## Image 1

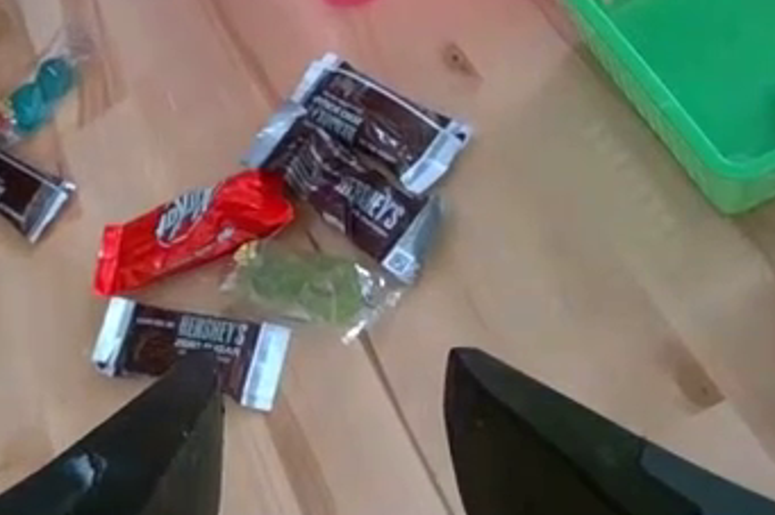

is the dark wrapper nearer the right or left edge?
left
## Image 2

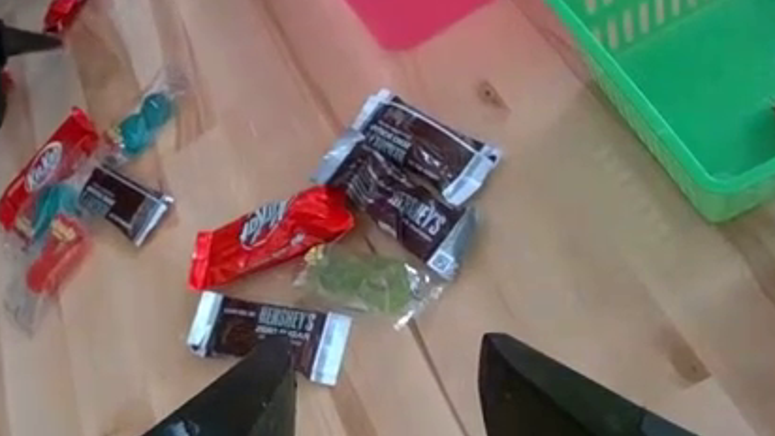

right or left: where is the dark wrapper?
left
